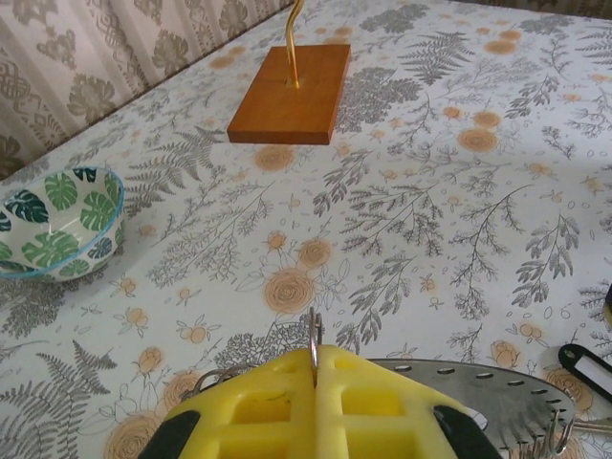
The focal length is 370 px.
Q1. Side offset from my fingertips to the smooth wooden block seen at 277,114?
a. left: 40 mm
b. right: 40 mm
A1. a

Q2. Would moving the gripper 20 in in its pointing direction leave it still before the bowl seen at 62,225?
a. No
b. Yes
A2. a

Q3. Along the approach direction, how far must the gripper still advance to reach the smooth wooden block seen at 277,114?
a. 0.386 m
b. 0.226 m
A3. a

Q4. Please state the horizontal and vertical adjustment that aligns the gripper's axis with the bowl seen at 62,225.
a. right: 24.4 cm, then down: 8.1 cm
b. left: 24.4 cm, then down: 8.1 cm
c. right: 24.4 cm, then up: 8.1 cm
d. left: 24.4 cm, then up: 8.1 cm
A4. b

